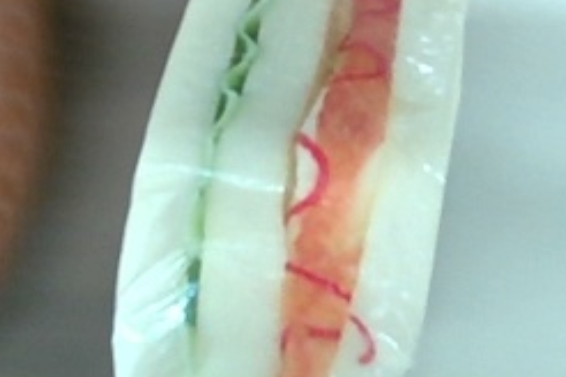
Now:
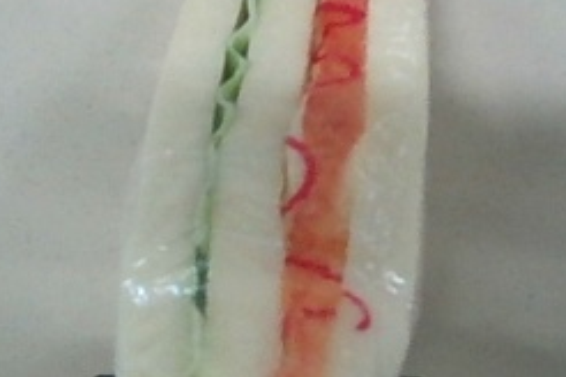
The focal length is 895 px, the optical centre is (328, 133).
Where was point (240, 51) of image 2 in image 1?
moved
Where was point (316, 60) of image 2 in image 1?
moved
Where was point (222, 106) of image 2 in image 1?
moved
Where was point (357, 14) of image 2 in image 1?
moved
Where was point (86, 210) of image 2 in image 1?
out of view
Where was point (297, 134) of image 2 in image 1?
moved
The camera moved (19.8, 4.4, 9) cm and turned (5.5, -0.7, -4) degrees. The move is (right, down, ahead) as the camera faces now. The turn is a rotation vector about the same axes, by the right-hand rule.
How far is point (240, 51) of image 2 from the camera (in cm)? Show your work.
Same point in image 1: it moved, so can't triangulate
Depth by eye ~ 16.5 cm
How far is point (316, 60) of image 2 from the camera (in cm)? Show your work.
Same point in image 1: it moved, so can't triangulate
Depth by eye ~ 16.2 cm
